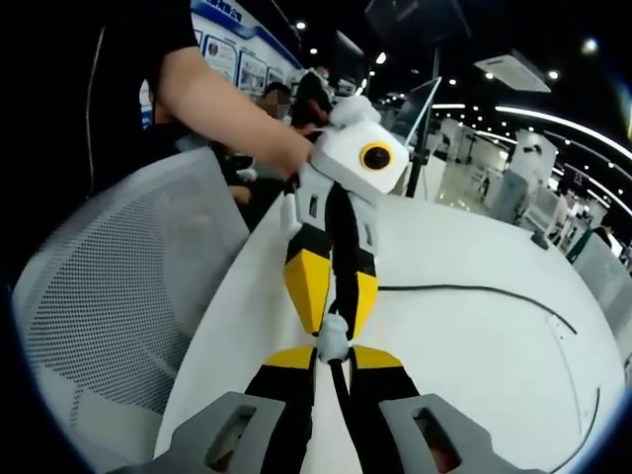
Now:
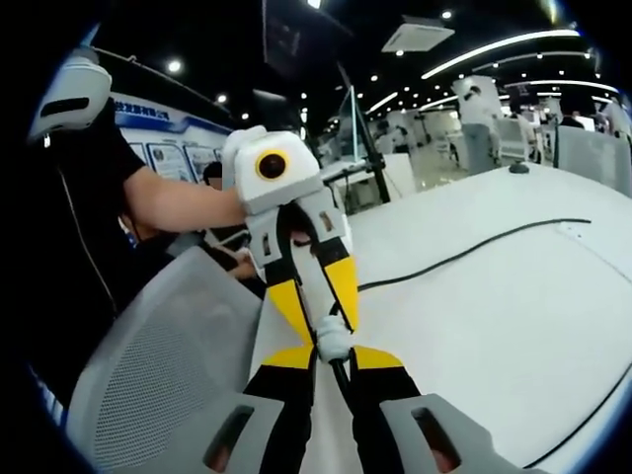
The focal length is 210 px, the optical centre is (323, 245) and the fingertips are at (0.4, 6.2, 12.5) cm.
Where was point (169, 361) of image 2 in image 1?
[129, 259]
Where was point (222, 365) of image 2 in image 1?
[182, 276]
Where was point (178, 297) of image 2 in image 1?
[164, 195]
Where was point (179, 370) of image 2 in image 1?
[136, 270]
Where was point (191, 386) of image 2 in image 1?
[144, 288]
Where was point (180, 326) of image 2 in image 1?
[154, 225]
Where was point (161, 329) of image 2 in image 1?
[133, 223]
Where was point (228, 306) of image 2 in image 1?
[211, 220]
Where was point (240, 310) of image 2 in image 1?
[222, 231]
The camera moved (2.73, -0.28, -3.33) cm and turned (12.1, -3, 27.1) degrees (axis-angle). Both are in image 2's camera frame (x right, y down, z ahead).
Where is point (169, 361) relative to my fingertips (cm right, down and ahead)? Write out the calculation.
Match in image 1: (129, 259)
Lens distortion: too large to triangulate
Depth: about 17.3 cm
Right of the camera: about -18.9 cm
Down from the camera: about 14.3 cm
From the fingertips = (right, down, depth) - fingertips = (-18.9, 14.3, 17.3) - (0.4, 6.2, 12.5) = (-19.3, 8.1, 4.8) cm
Would the fingertips close on that exact spot? no
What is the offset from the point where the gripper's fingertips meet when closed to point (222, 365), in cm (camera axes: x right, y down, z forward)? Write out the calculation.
Match in image 1: (182, 276)
Lens distortion: too large to triangulate
Depth: about 22.5 cm
Right of the camera: about -13.7 cm
Down from the camera: about 16.4 cm
From the fingertips = (right, down, depth) - fingertips = (-13.7, 16.4, 22.5) - (0.4, 6.2, 12.5) = (-14.1, 10.2, 10.0) cm
Would the fingertips close on that exact spot? no
